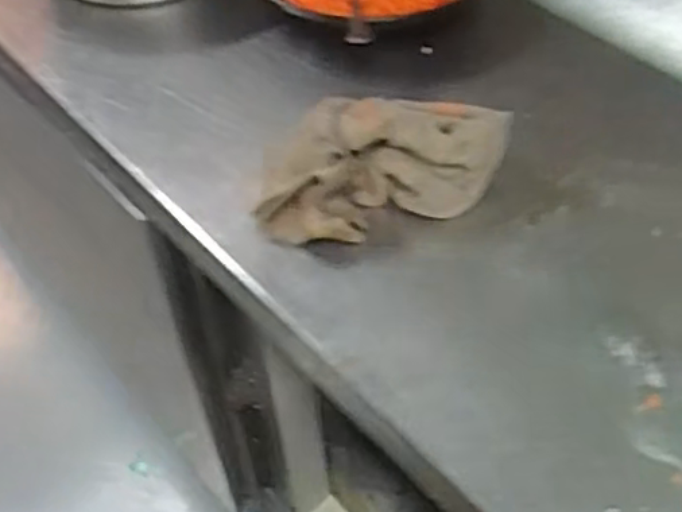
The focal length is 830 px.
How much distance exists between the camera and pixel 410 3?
755mm

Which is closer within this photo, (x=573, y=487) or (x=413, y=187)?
(x=573, y=487)

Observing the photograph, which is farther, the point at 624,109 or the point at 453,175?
the point at 624,109

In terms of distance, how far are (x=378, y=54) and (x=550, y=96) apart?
6.18 inches

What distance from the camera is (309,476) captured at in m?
1.059

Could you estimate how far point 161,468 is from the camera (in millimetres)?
1451

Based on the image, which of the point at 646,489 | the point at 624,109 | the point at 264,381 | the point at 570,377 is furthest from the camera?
the point at 264,381

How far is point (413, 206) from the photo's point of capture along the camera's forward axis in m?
0.607

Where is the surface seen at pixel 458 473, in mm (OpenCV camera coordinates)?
(68, 123, 479)

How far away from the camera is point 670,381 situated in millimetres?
508

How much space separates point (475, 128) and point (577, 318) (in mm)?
160

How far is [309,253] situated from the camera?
1.939 feet

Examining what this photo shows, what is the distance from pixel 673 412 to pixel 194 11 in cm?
58.4

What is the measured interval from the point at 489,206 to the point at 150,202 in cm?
26.1

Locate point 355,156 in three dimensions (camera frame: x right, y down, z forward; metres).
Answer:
(0.011, -0.072, 0.595)

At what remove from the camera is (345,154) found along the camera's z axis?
0.584m

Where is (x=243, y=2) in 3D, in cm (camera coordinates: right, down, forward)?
(-9.4, -24.7, 80.0)

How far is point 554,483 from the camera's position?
1.543ft

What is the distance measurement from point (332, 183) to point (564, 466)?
0.241 m

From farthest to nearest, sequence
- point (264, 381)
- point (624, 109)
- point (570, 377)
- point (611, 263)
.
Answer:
point (264, 381), point (624, 109), point (611, 263), point (570, 377)

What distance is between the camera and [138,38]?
32.24 inches

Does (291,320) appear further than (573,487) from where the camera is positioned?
Yes

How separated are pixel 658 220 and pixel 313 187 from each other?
10.10 inches
